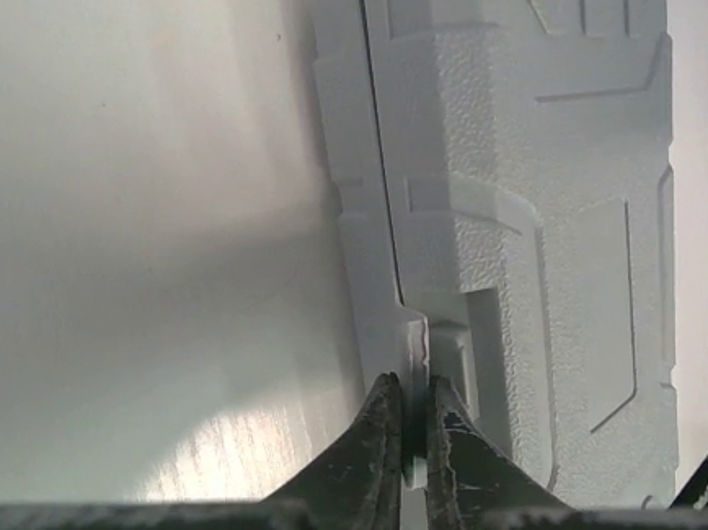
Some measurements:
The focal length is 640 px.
(1) Guess how far the spot at pixel (614,4) is from the lens. Answer in m.
Solution: Approximately 0.165 m.
(2) How far into the scene is the spot at pixel (457,160), counting from the camera? Answer in m.
Solution: 0.130 m or so.
(3) How far away does the spot at pixel (286,292) sit from the point where this was shot? Answer in m.
Solution: Close to 0.161 m.
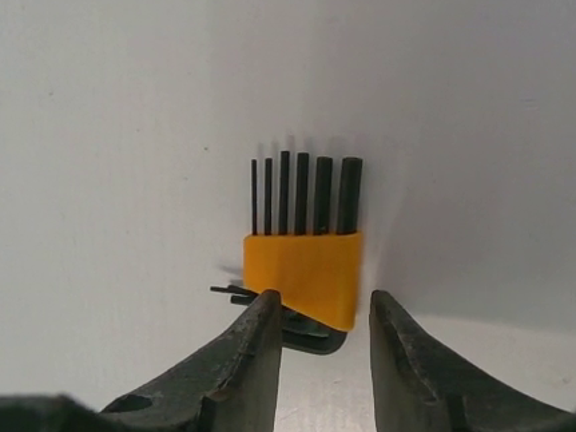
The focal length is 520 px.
(4) Guess how far the spot at pixel (333,162) is from the lens. Answer in m.
Solution: Approximately 0.145 m.
(5) How far into the scene is the spot at pixel (107,383), counting from the camera? Answer in m.
Solution: 0.204 m or so.
(6) How far away does the spot at pixel (229,425) sit from the point where this was shot? Answer in m.
Solution: Close to 0.063 m.
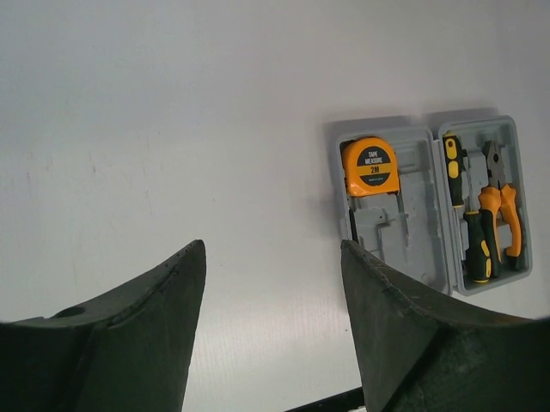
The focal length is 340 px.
(7) Guess how far the spot at pixel (85,130) is from the lens. Answer in m.
Solution: Approximately 0.285 m.
(8) How far into the scene is the spot at pixel (47,184), counting from the camera? Answer in m.
Solution: 0.276 m or so.
(9) How far away does the spot at pixel (278,222) sit from the point where this was shot? Answer in m.
Solution: Close to 0.337 m.
